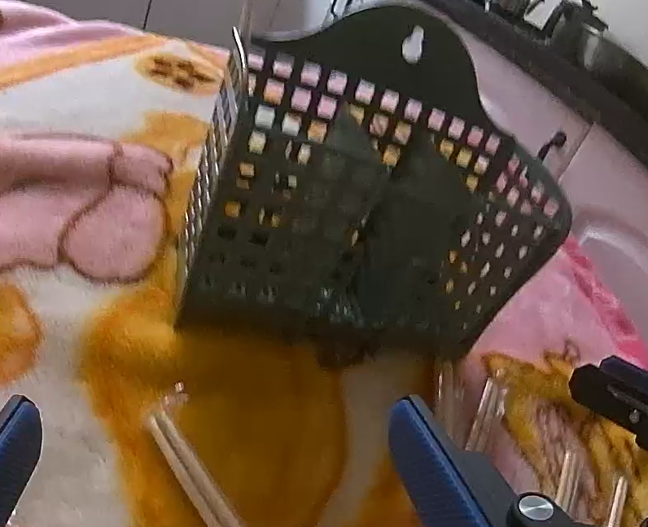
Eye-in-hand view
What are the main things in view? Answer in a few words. Dark perforated basket, patterned blanket, clear sticks, blue-and-black gripper parts
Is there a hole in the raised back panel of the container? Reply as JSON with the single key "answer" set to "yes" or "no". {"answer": "yes"}
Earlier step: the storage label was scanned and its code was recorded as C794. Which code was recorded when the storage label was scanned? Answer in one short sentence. The recorded code was C794.
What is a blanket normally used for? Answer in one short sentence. It is normally used to keep a person warm.
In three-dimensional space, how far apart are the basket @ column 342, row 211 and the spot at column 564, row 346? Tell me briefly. ~27.2 cm
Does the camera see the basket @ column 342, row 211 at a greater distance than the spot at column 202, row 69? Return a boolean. False
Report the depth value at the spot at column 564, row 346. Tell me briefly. 37.7 cm from the camera.
